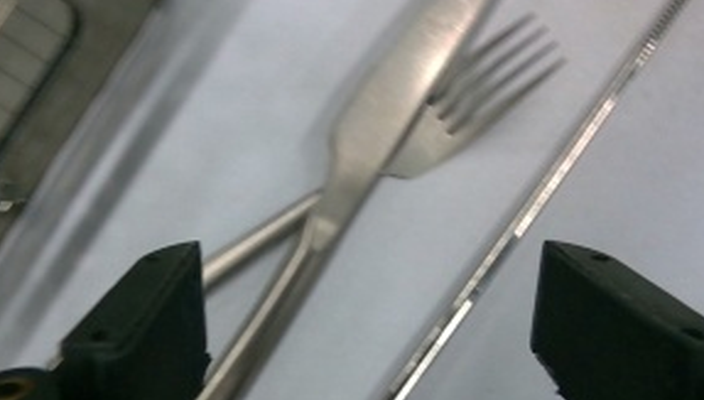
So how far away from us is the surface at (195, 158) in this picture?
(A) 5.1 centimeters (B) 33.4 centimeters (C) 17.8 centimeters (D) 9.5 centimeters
(C) 17.8 centimeters
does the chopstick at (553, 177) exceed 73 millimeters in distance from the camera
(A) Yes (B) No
(A) Yes
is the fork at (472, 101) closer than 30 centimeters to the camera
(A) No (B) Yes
(B) Yes
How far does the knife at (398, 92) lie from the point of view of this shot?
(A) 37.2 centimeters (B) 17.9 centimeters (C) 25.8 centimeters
(B) 17.9 centimeters
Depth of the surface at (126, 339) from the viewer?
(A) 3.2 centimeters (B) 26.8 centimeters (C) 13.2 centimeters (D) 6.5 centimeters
(D) 6.5 centimeters
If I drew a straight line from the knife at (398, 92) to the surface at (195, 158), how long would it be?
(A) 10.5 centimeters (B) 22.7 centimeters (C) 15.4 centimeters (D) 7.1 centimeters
(D) 7.1 centimeters
